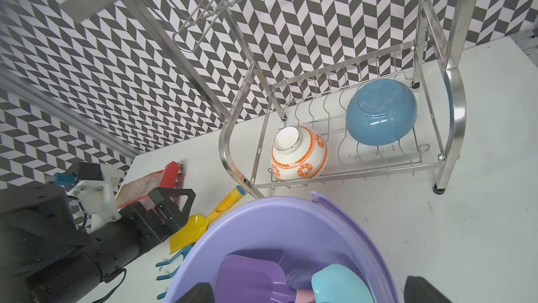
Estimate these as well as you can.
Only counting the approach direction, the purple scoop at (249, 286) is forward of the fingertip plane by 9.2 centimeters.
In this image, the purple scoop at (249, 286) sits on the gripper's left.
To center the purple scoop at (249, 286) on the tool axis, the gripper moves 5.8 centimeters to the left and 12.8 centimeters down.
